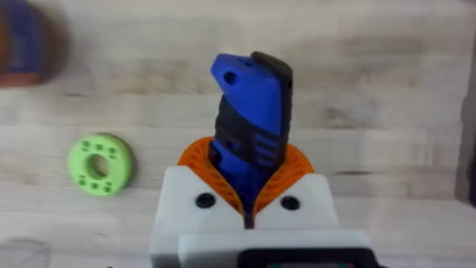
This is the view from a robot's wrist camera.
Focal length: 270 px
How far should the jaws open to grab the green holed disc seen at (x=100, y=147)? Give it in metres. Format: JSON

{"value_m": 0.092}

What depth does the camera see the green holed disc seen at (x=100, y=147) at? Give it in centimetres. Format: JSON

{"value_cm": 38.3}

